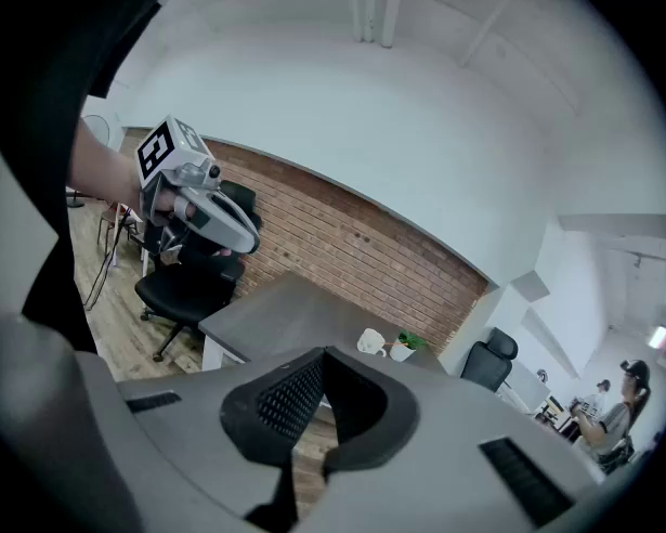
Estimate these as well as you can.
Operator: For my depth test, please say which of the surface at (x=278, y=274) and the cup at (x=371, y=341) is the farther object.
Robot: The surface at (x=278, y=274)
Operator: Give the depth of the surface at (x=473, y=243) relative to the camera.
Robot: Roughly 888mm
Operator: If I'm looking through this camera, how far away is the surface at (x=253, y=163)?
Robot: Roughly 1046mm
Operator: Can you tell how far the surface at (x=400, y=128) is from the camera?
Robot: Roughly 803mm
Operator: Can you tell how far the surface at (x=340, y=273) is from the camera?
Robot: Roughly 1135mm
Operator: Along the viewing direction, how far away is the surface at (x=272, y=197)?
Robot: Roughly 1083mm
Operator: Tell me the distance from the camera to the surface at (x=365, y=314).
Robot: Roughly 1077mm
